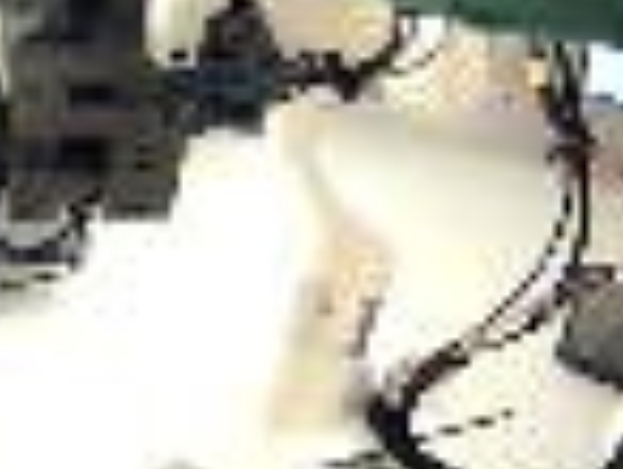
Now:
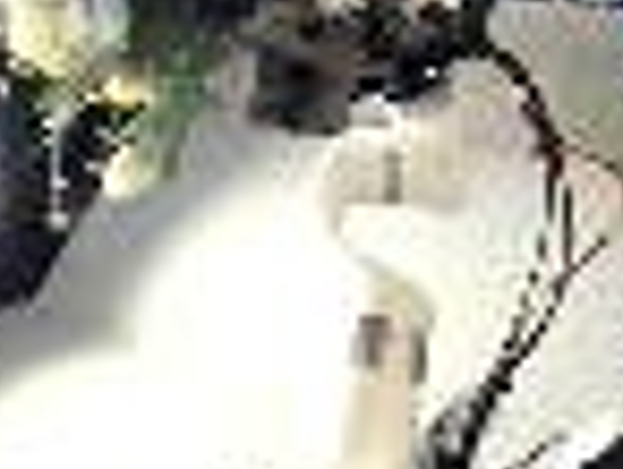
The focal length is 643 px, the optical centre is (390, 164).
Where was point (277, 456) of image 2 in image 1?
[194, 433]
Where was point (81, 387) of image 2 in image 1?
[4, 349]
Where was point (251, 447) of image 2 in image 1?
[171, 422]
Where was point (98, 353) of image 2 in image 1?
[23, 316]
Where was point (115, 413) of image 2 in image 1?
[37, 377]
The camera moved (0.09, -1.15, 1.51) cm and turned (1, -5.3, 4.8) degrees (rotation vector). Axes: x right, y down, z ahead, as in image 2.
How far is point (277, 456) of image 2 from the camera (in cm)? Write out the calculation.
In image 1: (194, 433)
Lens distortion: too large to triangulate
Depth ≈ 206.2 cm
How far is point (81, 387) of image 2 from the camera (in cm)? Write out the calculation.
In image 1: (4, 349)
Lens distortion: too large to triangulate
Depth ≈ 231.0 cm
